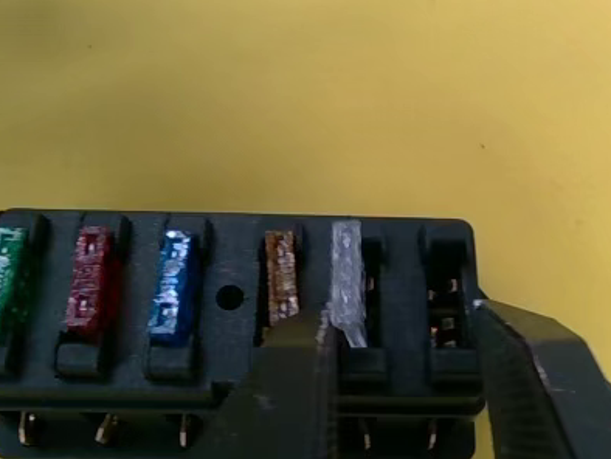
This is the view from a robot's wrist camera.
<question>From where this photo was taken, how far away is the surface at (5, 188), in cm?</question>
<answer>15.0cm.</answer>
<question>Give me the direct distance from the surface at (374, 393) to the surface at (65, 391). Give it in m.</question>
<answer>0.054m.</answer>
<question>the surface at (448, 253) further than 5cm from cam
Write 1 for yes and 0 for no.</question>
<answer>1</answer>
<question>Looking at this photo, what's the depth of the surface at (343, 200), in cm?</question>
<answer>14.9cm.</answer>
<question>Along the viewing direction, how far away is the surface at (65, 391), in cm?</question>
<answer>10.8cm.</answer>
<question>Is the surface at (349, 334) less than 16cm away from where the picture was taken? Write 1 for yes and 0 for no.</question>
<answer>1</answer>
